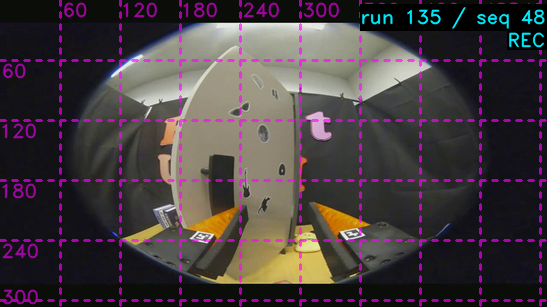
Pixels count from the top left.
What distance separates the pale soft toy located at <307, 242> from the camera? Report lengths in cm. 68.1 cm from the camera.
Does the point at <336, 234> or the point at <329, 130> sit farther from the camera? It would be the point at <329, 130>.
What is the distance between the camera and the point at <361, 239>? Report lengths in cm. Estimated at 6.6 cm.
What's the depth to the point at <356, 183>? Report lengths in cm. I'd estimate 105.9 cm.
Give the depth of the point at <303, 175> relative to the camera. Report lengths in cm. Roughly 103.4 cm from the viewpoint.
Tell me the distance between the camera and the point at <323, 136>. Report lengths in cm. 109.3 cm or so.
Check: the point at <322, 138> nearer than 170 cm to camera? Yep.
